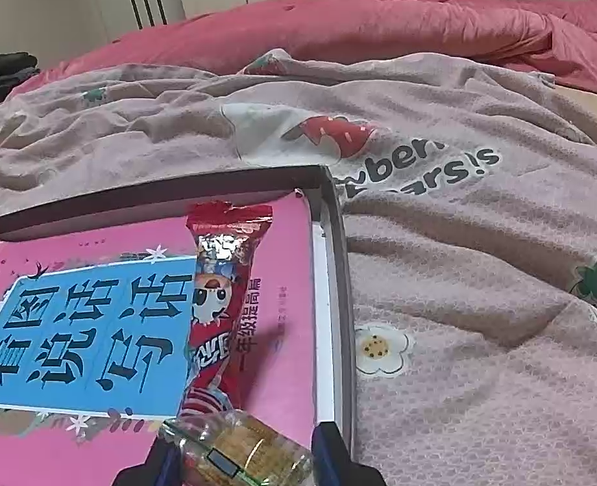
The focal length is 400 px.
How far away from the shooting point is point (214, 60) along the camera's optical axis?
59.0cm

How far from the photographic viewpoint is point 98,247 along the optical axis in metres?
0.270

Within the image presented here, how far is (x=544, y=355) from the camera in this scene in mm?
168

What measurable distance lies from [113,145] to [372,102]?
0.274 meters

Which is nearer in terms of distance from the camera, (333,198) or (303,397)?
(303,397)

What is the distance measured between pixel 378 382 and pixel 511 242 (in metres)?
0.117

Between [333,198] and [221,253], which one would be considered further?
[333,198]

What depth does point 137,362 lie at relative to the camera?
0.604 ft

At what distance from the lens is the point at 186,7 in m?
2.208

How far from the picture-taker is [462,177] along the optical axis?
25.8 cm

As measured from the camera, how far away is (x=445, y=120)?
362mm

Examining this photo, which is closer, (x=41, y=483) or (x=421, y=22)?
(x=41, y=483)

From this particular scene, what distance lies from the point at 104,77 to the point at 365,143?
471 millimetres

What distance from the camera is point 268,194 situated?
281 mm

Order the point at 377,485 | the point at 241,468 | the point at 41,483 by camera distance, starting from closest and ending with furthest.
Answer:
the point at 377,485, the point at 241,468, the point at 41,483

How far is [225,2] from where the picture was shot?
2.199 meters

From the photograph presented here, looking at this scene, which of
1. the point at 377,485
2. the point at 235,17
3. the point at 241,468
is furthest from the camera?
the point at 235,17

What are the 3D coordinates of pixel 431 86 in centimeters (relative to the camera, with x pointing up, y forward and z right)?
(18.4, 41.7, 15.3)

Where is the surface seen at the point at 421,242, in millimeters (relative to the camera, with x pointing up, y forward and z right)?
(2, 229, 73)

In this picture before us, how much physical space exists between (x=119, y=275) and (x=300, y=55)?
1.611ft

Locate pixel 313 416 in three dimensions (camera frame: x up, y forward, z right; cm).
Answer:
(-7.1, 15.5, 0.7)

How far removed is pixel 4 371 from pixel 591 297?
13.66 inches

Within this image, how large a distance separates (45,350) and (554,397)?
27.3 cm
